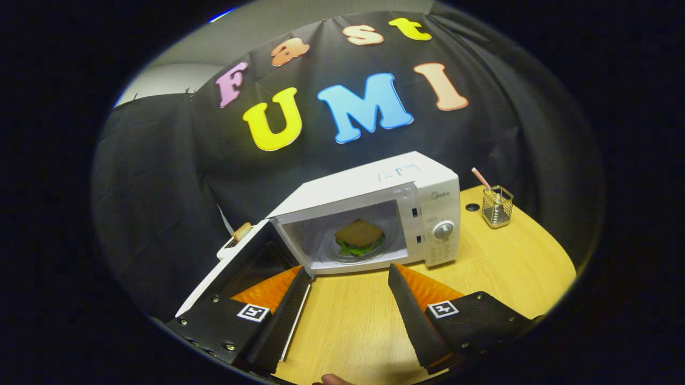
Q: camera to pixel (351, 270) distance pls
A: Roughly 16.8 in from the viewpoint.
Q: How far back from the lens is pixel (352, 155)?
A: The depth is 29.4 in.
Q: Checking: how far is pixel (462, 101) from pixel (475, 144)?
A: I'd say 9.7 in.
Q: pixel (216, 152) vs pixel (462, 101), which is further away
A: That would be pixel (216, 152).
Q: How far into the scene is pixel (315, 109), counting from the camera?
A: Close to 26.9 in.
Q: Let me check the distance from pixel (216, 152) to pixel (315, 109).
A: That's roughly 25.8 in.
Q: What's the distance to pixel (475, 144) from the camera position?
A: It's about 24.4 in away.
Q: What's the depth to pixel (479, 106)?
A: I'd estimate 20.9 in.
